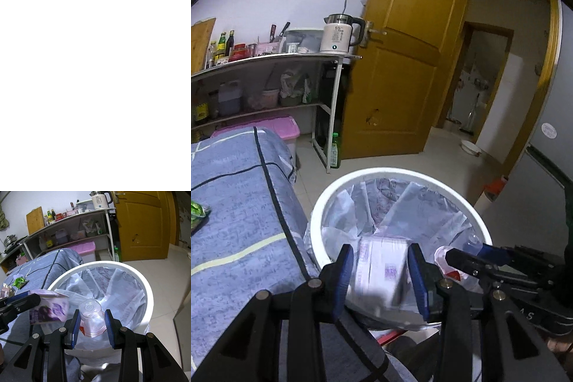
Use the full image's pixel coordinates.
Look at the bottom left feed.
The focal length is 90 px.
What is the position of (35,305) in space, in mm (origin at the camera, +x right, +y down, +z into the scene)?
(-85, 26, 106)

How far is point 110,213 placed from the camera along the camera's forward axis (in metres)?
0.94

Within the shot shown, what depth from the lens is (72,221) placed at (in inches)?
40.48

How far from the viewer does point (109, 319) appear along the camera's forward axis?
3.68 inches

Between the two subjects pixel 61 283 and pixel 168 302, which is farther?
pixel 168 302

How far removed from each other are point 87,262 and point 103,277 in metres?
0.73

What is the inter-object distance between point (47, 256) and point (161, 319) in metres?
0.90

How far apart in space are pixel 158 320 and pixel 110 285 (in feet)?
1.93

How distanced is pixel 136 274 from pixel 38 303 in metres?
0.20

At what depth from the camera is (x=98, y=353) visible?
0.10m

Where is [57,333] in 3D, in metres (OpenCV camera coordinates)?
(-0.034, 0.042, 0.068)

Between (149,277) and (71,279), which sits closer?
(71,279)

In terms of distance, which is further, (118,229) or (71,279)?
(118,229)

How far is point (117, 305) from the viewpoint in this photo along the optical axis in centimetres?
27.5

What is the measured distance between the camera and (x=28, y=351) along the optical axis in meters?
0.04

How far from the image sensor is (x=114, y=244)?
1.06 metres

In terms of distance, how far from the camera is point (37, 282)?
255 mm
